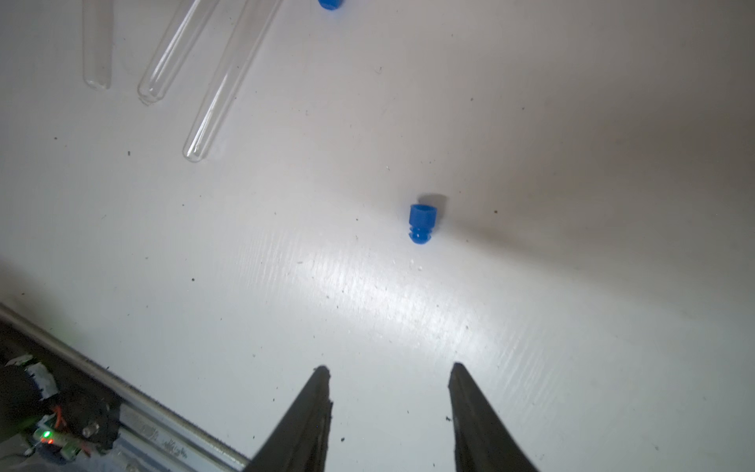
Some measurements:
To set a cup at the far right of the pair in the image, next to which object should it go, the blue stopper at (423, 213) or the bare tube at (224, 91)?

the blue stopper

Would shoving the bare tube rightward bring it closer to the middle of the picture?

yes

